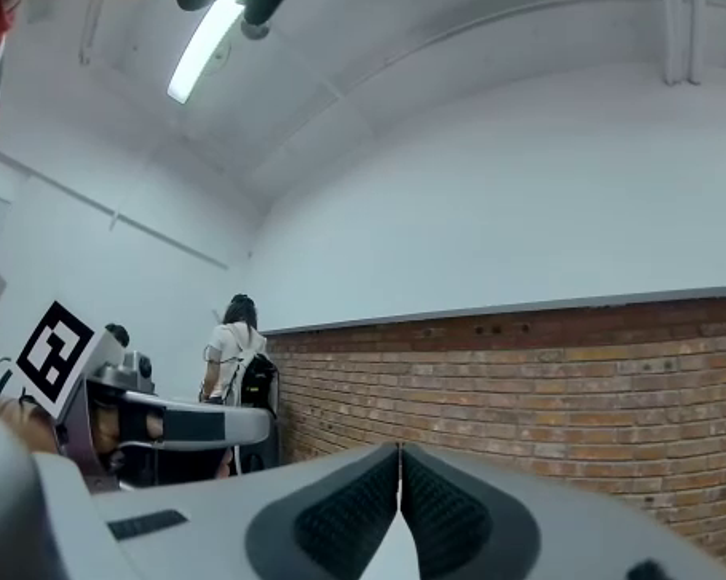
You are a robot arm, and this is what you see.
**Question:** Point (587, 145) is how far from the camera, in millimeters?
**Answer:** I'd say 798 mm.

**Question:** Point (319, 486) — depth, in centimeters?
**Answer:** Maybe 6 cm.

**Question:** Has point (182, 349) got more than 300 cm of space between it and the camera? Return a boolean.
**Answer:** False

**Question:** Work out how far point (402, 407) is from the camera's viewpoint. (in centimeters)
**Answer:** About 104 cm.

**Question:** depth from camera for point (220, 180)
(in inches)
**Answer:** 109 in, roughly.

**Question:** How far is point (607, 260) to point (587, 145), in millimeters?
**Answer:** Close to 665 mm.

